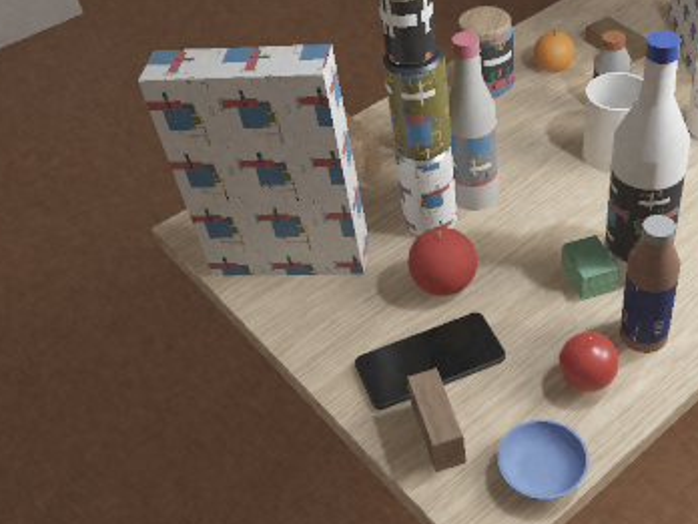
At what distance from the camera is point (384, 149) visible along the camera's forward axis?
3.914ft

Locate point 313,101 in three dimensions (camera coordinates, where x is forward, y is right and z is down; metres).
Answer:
(0.857, -0.033, -0.159)

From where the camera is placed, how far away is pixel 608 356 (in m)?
0.834

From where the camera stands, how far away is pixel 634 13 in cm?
134.6

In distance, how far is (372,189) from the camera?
1.138m

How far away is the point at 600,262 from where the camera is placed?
938 mm

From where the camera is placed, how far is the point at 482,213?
107.5 centimetres

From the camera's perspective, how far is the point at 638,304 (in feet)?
2.763

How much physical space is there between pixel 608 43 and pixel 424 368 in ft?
1.676

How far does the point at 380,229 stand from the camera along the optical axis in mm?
1082

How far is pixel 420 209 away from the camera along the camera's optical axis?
3.362ft

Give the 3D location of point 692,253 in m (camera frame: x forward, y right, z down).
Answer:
(0.974, 0.403, -0.009)

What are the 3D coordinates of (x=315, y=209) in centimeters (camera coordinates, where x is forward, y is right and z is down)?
(96.5, -3.5, -5.8)

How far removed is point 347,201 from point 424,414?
0.257m
